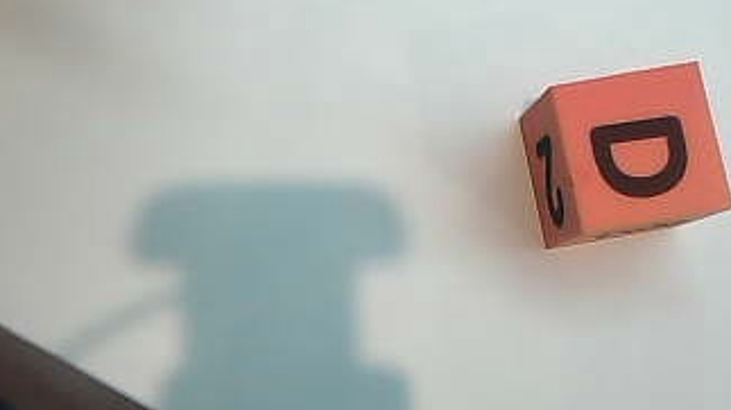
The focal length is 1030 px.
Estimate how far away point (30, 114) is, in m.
0.369
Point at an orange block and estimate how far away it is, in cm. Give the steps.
Position in the image: (621, 150)
Opposite edges: (531, 171), (715, 134)
Size in the image = sqrt((715 - 531)^2 + (171 - 134)^2) = 188 px
True size: about 6.4 cm
Distance = focal length * true size / size in the image = 1030 * 6.4 / 188 = 35.1 cm
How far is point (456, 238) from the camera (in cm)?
37.5
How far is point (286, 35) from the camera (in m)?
0.384
